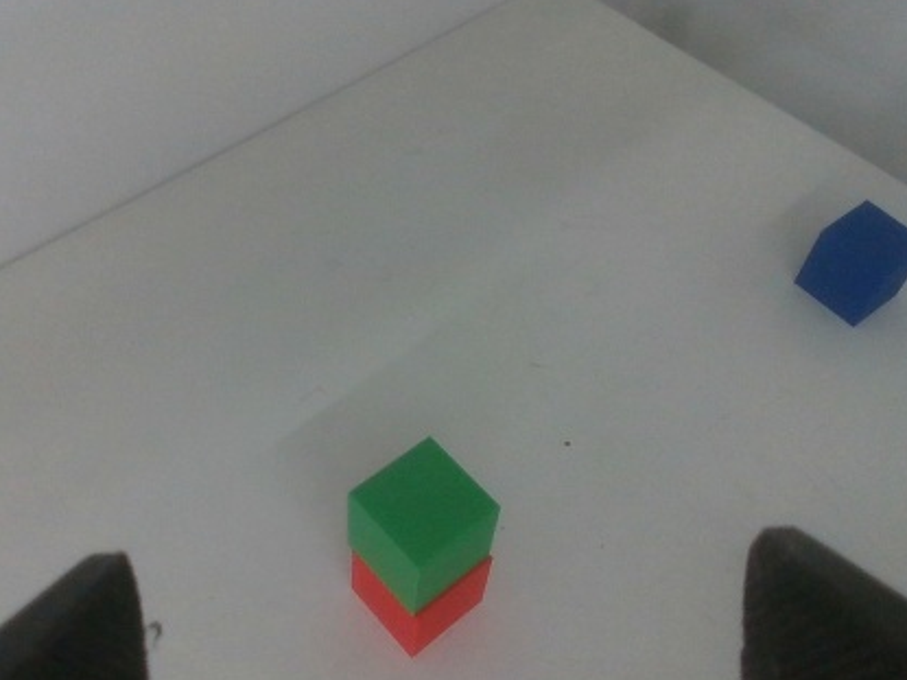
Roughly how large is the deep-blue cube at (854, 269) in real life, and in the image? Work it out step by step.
Real size ~ 6.7 cm
Edge pixels: (829, 307), (890, 216)
Apparent size = sqrt((890 - 829)**2 + (307 - 216)**2) = 110 px
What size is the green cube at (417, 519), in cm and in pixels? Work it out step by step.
Real size ~ 6.1 cm
Edge pixels: (377, 474), (465, 571)
Apparent size = sqrt((465 - 377)**2 + (571 - 474)**2) = 131 px
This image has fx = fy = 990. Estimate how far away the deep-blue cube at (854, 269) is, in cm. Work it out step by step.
Depth = focal length * real size / apparent size = 990 * 6.7 / 110 = 60.3 cm
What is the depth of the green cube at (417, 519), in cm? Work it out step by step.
Depth = focal length * real size / apparent size = 990 * 6.1 / 131 = 46.1 cm
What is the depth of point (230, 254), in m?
0.695
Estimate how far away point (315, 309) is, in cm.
66.4
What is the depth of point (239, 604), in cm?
53.2
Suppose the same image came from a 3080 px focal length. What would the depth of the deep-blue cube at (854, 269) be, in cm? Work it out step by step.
Depth = focal length * real size / apparent size = 3080 * 6.7 / 110 = 187.6 cm
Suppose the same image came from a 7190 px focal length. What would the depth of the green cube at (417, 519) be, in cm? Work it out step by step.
Depth = focal length * real size / apparent size = 7190 * 6.1 / 131 = 334.8 cm
